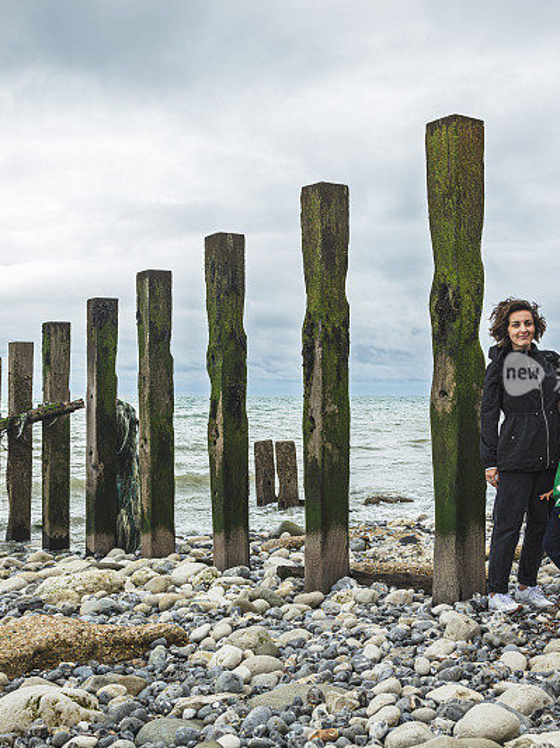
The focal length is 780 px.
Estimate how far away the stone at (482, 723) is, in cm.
328.7
